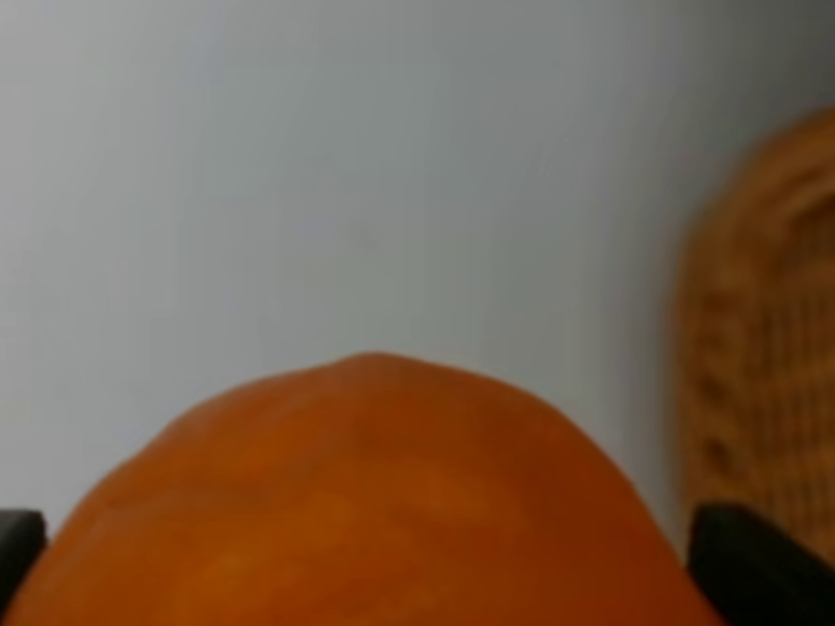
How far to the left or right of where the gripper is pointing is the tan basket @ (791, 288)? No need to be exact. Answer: 106 mm right
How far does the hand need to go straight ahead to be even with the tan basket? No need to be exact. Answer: 143 mm
